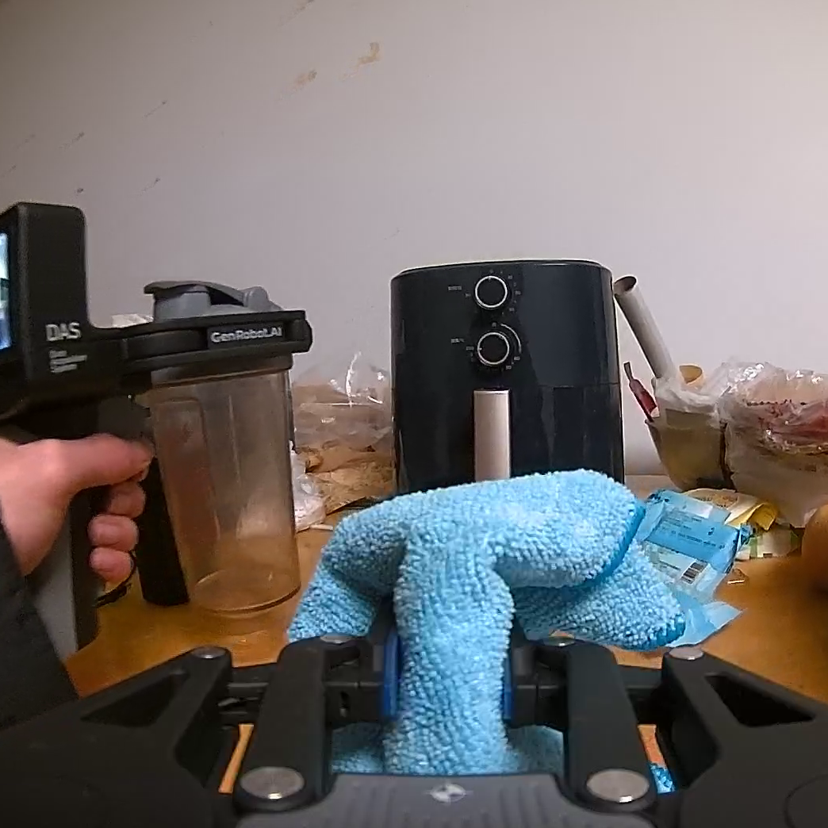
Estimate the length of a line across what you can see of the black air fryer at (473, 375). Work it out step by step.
Actual span ≈ 24.9 cm
Edge pixels: (392, 380), (619, 368)
Span in pixels = √((619 - 392)² + (380 - 368)²) = 227 px
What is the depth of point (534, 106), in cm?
92.0
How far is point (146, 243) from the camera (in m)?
1.11
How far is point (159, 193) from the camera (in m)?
1.09
